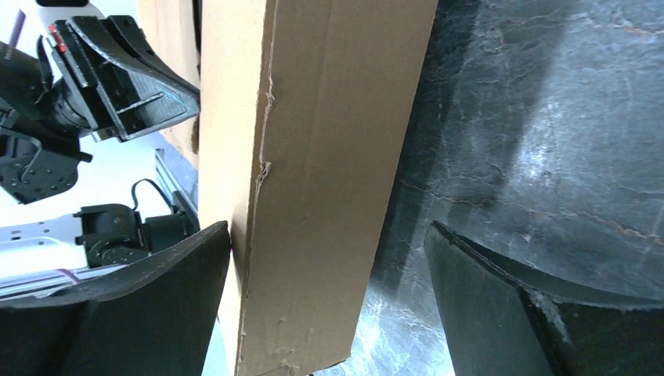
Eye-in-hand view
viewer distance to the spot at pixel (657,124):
0.101 meters.
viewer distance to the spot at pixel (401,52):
0.123 meters.
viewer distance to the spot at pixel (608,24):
0.107 meters.
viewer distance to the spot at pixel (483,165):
0.146 meters.
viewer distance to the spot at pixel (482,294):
0.093 meters.
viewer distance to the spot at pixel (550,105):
0.123 meters.
